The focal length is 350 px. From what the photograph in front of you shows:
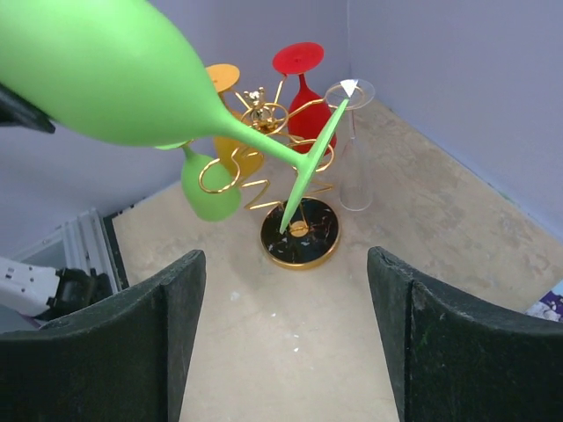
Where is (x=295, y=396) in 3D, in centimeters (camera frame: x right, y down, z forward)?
(1.2, 27.6, 52.3)

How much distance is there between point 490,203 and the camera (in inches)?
25.30

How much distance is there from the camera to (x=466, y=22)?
554 millimetres

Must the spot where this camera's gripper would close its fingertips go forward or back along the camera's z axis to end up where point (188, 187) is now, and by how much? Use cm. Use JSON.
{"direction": "forward", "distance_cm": 36.0}

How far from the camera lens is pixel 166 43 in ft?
0.528

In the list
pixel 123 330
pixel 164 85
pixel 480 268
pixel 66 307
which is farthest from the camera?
pixel 480 268

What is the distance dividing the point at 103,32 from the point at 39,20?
0.027m

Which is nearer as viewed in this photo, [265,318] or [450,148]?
[265,318]

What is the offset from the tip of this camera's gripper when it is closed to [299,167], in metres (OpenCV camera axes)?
(0.007, -0.041, 0.029)

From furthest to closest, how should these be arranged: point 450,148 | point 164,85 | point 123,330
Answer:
point 450,148 → point 164,85 → point 123,330

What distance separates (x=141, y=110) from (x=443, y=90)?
66.0cm

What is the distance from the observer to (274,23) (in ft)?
2.414

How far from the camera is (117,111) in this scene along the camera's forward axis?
0.161 m

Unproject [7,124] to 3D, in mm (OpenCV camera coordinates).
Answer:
(-156, -51, 190)

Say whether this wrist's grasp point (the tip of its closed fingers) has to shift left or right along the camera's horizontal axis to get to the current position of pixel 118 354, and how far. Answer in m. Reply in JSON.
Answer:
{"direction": "left", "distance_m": 0.035}

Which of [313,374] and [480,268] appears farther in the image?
[480,268]

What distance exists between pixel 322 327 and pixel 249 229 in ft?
0.830

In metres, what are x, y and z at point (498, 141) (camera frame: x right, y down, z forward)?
(0.379, -0.132, 0.613)

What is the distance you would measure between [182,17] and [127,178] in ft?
1.245

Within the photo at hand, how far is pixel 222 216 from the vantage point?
55.5 cm

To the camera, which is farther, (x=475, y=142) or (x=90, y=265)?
(x=90, y=265)

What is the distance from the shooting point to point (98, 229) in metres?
0.788

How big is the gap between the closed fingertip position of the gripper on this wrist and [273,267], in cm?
51.3

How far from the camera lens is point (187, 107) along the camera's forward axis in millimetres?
167

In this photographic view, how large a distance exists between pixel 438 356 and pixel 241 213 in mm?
677

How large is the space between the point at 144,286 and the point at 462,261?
600 mm

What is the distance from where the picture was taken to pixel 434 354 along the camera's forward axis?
0.273 ft
